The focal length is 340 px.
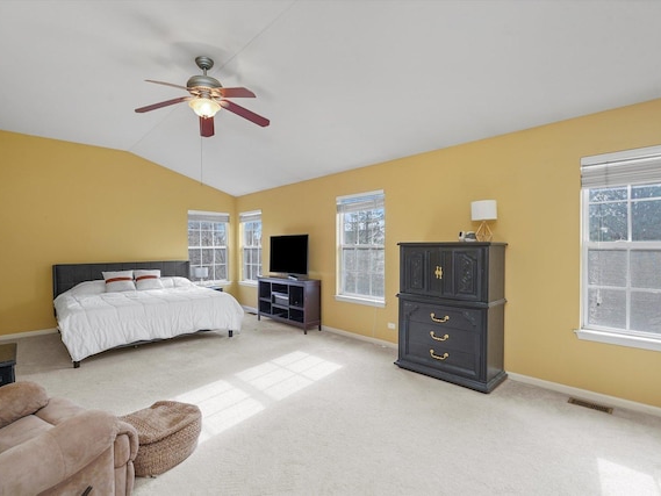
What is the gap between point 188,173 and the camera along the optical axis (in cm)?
680

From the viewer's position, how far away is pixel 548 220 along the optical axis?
10.7ft

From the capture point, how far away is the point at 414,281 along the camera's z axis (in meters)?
3.79

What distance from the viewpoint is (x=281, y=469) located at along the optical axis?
2176mm

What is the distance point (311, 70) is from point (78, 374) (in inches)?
159

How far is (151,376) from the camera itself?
146 inches

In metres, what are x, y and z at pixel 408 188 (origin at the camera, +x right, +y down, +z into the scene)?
(1.02, -0.77, 4.41)

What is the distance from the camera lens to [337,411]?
2.90 meters

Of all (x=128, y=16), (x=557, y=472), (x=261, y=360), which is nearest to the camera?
(x=557, y=472)

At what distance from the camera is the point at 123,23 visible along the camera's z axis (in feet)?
9.42

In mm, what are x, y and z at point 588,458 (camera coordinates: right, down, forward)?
(1725, 1405, 2247)

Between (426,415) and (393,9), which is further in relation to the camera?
(426,415)

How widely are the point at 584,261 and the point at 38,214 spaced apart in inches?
291

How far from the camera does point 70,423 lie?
161cm

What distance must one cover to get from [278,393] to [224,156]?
3997 millimetres

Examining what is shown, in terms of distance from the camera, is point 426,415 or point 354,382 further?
point 354,382

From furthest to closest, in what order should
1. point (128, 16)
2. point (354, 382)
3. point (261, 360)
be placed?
point (261, 360)
point (354, 382)
point (128, 16)

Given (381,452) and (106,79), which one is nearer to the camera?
(381,452)

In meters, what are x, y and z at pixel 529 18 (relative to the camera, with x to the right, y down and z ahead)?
(1.33, -1.54, 2.26)

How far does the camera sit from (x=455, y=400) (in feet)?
10.1

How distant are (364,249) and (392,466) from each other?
3.26 meters

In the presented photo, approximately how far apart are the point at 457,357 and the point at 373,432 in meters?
1.32

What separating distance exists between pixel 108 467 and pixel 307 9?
3.12m
